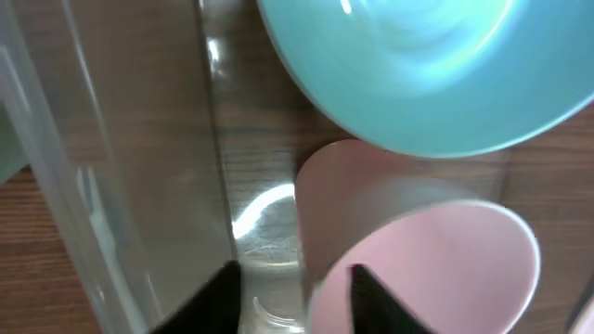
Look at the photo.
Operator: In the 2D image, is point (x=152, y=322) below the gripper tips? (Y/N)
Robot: Y
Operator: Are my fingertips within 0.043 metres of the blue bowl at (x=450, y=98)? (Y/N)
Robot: N
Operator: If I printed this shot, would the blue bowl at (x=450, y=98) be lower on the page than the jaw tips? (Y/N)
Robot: N
